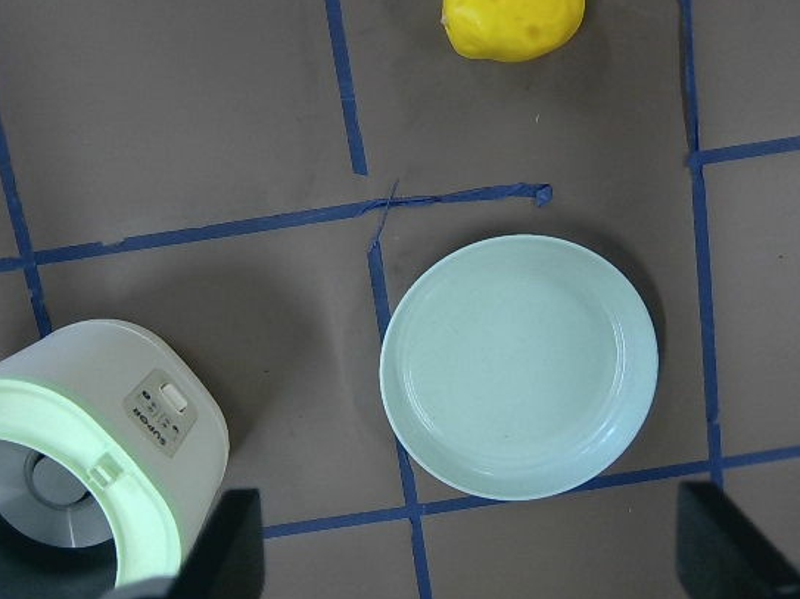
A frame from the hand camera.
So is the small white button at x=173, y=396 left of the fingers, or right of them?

It's left for the small white button at x=173, y=396.

